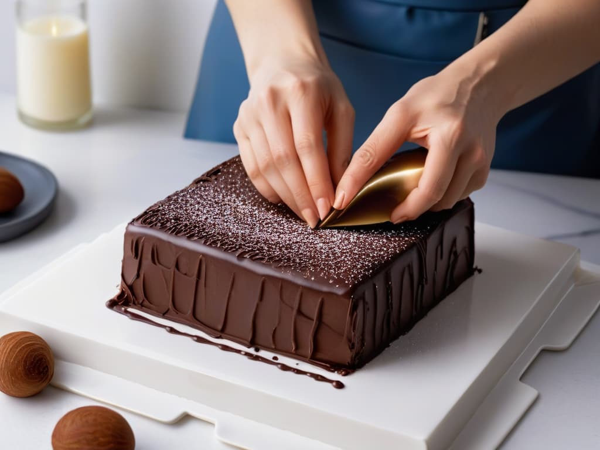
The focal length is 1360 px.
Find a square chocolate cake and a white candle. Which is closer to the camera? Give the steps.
Square chocolate cake: pixel (288, 271), depth ≈ 91.2 cm
White candle: pixel (53, 68), depth ≈ 133.7 cm
Compare the depths: 91.2 < 133.7
Closer to the camera: square chocolate cake
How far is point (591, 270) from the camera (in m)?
1.102
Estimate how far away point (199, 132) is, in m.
1.359
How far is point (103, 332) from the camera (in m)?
0.948
